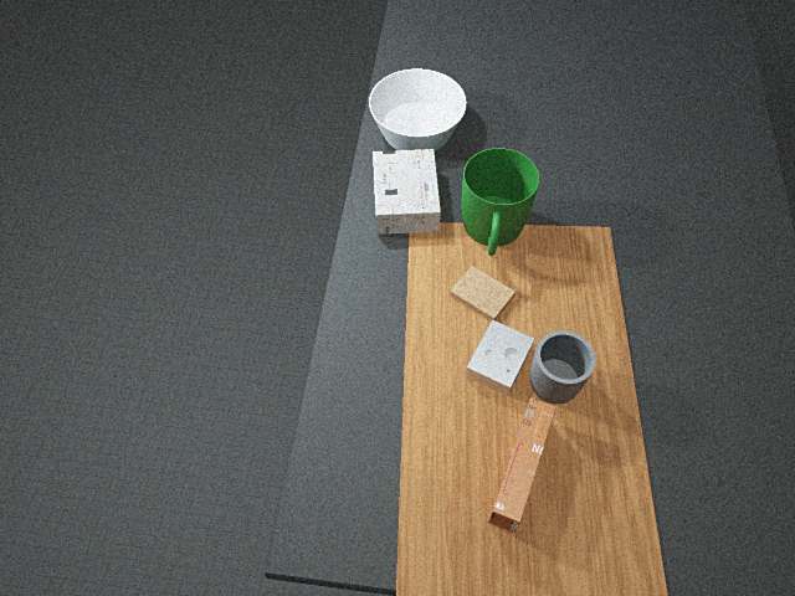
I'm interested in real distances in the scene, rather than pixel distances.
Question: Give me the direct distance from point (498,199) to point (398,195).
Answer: 148 millimeters

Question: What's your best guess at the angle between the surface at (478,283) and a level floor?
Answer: 0 deg

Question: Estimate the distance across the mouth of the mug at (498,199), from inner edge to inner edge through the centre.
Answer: 94 millimeters

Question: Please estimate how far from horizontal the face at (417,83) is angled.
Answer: 71 deg

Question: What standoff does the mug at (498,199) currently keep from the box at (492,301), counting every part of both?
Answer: 24 millimeters

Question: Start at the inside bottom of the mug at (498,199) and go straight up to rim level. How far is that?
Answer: 89 millimeters

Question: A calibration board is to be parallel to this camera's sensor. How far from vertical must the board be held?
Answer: 58 deg

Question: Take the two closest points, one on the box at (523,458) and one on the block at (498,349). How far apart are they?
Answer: 28 millimeters

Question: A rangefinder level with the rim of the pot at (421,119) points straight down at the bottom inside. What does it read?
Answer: 50 millimeters

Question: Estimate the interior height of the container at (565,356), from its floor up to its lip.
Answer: 58 millimeters

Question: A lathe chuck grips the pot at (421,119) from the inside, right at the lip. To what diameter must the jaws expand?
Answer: 140 millimeters

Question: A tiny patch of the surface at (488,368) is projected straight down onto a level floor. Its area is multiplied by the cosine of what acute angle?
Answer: 1 deg

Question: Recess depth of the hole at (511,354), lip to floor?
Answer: 5 millimeters

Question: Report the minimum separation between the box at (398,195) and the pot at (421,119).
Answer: 17 millimeters

